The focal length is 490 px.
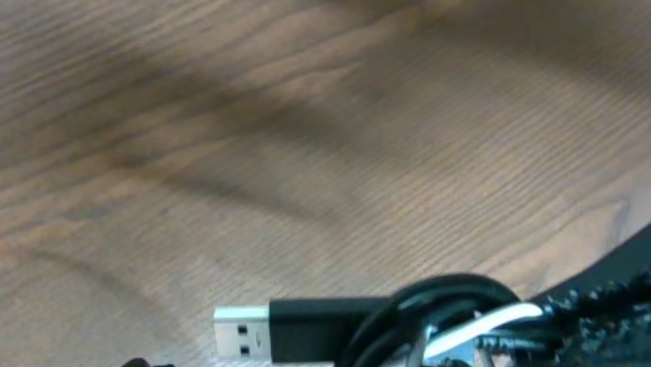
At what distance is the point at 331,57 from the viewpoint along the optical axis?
32.5 centimetres

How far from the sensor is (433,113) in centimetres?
33.4

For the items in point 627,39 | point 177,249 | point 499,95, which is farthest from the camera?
point 627,39

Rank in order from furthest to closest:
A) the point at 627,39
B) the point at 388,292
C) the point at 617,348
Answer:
the point at 627,39 > the point at 388,292 > the point at 617,348

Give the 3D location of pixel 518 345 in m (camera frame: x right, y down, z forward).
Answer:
(0.050, 0.042, 0.125)

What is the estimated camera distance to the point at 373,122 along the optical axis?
0.32 m

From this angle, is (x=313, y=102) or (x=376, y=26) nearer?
(x=313, y=102)

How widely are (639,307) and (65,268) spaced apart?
0.870 feet

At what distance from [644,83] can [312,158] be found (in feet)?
0.86

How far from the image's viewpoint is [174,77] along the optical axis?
29.9 cm

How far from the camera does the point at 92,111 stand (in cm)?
28.3

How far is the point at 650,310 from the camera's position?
0.11m

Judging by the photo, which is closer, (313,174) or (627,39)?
(313,174)

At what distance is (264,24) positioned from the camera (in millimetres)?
319

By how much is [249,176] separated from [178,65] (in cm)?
8.2

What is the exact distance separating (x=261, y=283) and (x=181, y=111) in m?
0.12

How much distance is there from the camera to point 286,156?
1.000ft

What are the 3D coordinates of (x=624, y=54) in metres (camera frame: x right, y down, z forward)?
(0.222, -0.095, 0.379)

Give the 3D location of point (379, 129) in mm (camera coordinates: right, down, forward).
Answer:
(34, -35, 323)

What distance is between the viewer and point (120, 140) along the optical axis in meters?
0.28

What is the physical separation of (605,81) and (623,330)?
309 millimetres

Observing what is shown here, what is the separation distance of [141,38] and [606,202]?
331mm
